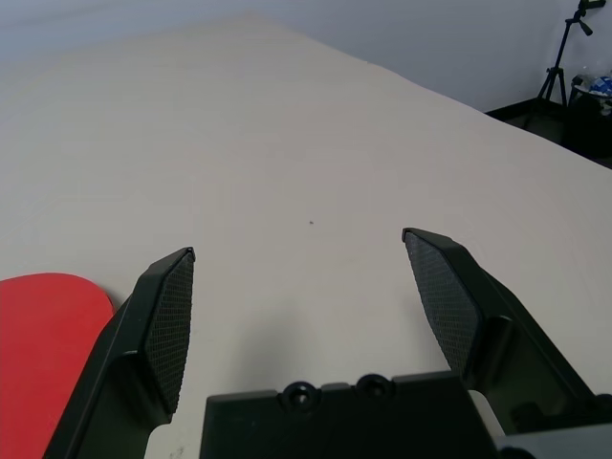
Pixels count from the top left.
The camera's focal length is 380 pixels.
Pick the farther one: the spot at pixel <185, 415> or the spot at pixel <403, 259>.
The spot at pixel <403, 259>.
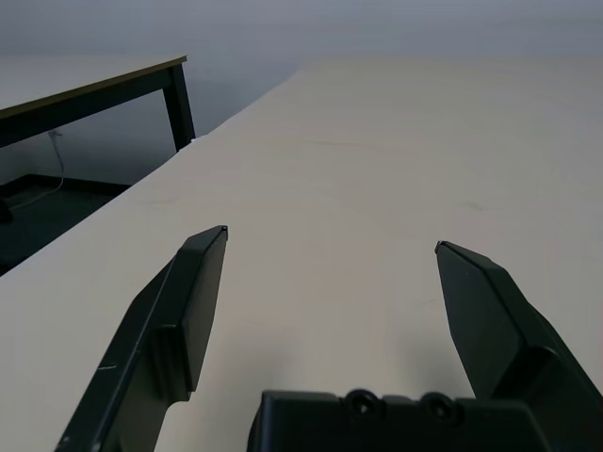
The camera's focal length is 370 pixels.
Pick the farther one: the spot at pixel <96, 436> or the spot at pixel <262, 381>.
The spot at pixel <262, 381>.
